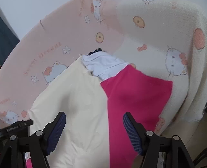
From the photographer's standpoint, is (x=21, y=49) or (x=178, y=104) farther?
(x=21, y=49)

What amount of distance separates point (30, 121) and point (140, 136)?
0.21 m

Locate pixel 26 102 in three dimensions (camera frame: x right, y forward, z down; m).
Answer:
(-0.589, 0.578, 0.142)

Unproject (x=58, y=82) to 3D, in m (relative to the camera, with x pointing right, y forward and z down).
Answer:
(-0.263, 0.544, -0.010)

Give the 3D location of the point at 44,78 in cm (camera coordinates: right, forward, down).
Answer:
(-41.8, 60.7, -3.8)

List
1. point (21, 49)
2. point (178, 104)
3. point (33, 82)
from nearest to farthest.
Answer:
point (178, 104) → point (21, 49) → point (33, 82)

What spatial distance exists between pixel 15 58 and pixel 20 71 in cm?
9.5

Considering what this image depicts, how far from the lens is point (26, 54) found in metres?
0.46

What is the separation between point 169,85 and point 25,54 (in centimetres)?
75.4

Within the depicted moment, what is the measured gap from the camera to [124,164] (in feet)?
0.70

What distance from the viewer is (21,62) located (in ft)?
1.50

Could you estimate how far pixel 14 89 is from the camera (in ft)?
1.60

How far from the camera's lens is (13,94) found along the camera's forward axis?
493 millimetres

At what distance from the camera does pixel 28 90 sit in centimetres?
56.7

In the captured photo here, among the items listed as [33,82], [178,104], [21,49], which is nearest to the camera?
[178,104]

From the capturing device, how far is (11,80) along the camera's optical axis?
1.470 ft

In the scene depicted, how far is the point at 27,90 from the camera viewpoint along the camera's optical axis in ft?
1.85

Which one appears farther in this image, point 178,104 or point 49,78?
point 49,78

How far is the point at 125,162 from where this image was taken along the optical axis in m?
0.22

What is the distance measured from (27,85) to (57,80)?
0.26 m

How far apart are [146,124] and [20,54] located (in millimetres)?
722

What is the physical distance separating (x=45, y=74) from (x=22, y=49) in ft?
0.81
